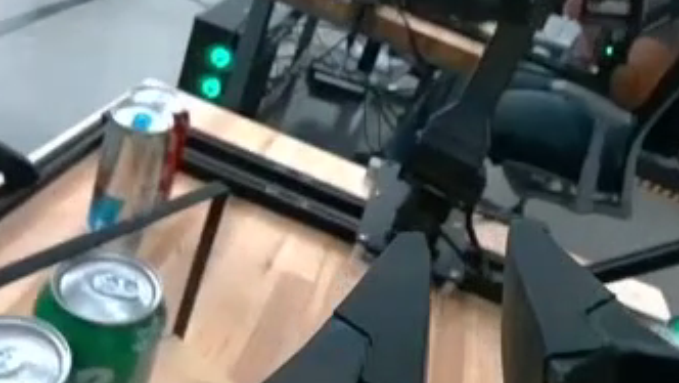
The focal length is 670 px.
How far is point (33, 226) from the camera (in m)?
0.60
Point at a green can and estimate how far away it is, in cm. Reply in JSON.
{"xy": [103, 295], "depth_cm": 33.2}
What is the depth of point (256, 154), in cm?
81.8
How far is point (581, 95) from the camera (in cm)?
203.0
